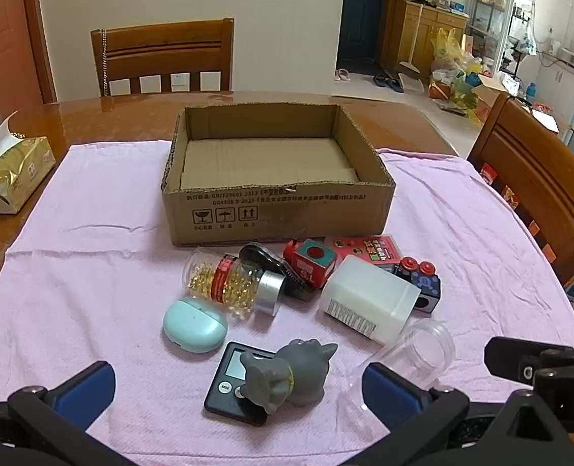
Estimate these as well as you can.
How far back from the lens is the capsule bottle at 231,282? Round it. ~0.34m
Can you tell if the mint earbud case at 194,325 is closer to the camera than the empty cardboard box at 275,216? Yes
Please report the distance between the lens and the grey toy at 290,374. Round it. ~0.26m
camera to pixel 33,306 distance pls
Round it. ~0.33m
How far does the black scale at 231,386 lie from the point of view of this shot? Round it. ~0.29m
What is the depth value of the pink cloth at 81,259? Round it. ~0.39m
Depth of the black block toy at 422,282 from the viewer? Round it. ~0.38m
